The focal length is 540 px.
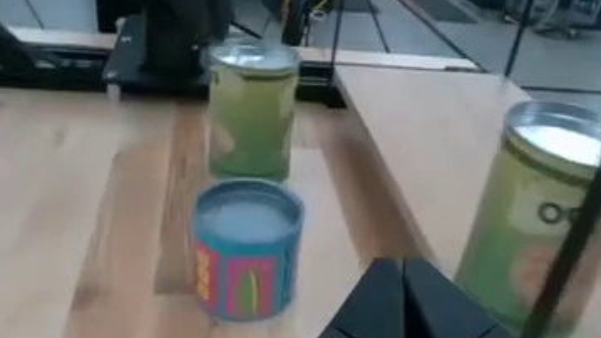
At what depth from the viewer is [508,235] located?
0.788ft

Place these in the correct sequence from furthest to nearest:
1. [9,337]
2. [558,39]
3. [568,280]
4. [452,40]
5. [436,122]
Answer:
[558,39] > [452,40] > [436,122] > [9,337] > [568,280]

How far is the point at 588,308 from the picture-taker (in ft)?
0.934

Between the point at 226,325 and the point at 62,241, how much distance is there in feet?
0.423

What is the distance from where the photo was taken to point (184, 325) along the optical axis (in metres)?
0.308

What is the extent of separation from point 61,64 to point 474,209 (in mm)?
416

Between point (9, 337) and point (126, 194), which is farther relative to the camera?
point (126, 194)

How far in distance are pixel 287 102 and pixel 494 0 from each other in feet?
14.803

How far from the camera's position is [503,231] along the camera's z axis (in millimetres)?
243

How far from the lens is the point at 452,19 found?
4.051 meters

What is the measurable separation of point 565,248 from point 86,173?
359 millimetres

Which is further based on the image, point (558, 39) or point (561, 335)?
point (558, 39)

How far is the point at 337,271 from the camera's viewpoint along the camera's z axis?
0.359 meters

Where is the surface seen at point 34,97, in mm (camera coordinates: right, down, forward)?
(-251, -67, 536)

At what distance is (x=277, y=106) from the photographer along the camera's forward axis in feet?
1.343

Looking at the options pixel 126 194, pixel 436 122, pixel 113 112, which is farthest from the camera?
pixel 113 112

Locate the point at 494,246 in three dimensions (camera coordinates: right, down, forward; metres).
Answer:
(0.091, 0.037, 0.248)

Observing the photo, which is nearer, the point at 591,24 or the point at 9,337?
the point at 9,337

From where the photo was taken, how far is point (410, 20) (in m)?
3.926

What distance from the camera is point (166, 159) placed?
1.519 ft

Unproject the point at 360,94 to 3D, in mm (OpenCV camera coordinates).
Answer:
(57, -68, 505)

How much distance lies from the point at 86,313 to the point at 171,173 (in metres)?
0.158

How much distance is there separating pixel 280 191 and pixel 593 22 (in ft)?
14.929
